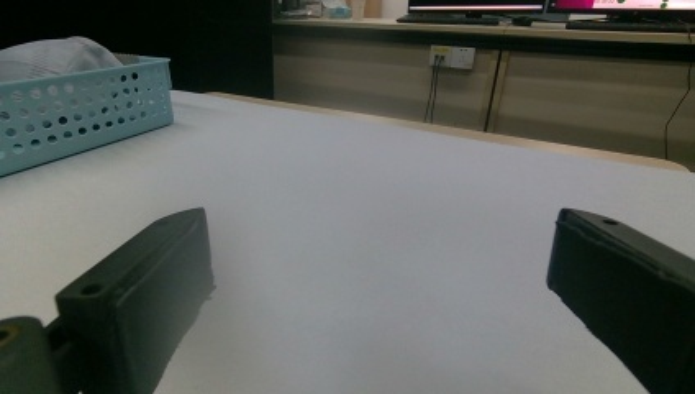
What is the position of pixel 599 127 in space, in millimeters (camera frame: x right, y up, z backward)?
(934, 256, -1308)

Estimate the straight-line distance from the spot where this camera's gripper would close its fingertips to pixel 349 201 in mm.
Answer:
191

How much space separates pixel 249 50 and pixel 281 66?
429mm

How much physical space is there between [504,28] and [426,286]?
1.296m

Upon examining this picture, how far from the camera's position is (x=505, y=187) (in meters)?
0.327

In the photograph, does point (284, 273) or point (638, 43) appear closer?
point (284, 273)

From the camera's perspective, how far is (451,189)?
0.324 m

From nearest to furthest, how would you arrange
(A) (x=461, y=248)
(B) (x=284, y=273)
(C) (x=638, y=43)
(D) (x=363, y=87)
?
1. (B) (x=284, y=273)
2. (A) (x=461, y=248)
3. (C) (x=638, y=43)
4. (D) (x=363, y=87)

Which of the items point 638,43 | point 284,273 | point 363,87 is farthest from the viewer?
point 363,87

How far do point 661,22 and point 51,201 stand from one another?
5.664 feet

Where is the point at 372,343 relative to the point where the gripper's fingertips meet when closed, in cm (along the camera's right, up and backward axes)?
(0.4, -6.7, -6.4)

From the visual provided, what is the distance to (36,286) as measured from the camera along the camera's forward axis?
0.684 ft

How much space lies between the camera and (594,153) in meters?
0.455

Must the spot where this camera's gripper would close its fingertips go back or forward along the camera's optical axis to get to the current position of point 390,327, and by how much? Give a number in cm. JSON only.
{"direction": "forward", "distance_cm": 7.3}

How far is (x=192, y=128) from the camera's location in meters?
0.470

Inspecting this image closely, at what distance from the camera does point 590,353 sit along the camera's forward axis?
0.171m

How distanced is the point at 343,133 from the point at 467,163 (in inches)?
6.36

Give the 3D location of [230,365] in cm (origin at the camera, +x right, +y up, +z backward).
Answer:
(-5.4, -7.9, -16.5)

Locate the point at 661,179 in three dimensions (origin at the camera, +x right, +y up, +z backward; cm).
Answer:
(30.5, 1.6, -34.3)

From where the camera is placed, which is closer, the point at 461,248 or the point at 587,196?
the point at 461,248

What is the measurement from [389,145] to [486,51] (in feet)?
3.810

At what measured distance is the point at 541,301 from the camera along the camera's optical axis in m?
0.202

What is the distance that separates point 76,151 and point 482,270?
16.70 inches

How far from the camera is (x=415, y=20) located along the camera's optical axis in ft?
4.513

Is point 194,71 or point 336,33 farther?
point 336,33

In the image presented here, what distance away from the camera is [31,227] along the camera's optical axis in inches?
10.31

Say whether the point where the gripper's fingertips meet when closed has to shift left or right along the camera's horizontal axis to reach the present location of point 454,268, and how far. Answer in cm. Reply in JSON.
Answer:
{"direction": "right", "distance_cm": 6.0}
